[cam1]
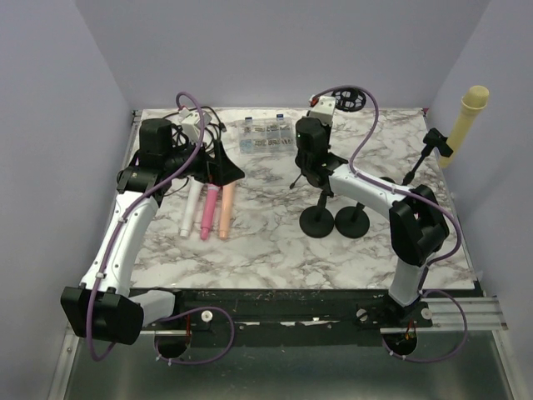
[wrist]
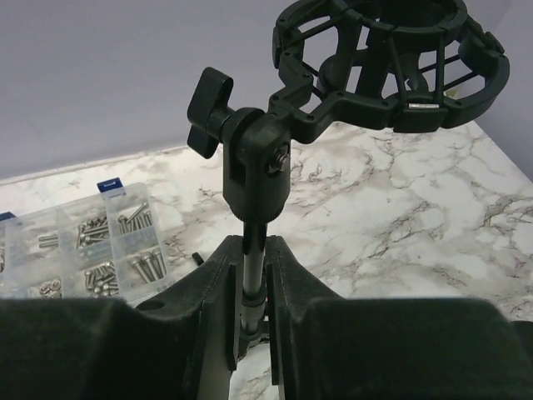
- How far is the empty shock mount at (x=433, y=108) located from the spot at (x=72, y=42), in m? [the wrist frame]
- 0.364 metres
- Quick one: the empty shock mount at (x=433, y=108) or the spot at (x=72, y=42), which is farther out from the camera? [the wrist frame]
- The spot at (x=72, y=42)
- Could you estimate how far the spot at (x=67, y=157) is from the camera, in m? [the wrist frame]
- 0.443 metres
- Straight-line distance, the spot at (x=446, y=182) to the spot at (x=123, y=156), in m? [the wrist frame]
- 0.462 metres
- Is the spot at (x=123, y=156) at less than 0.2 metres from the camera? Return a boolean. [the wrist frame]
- False
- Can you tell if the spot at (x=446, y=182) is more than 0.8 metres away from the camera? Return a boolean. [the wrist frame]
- False
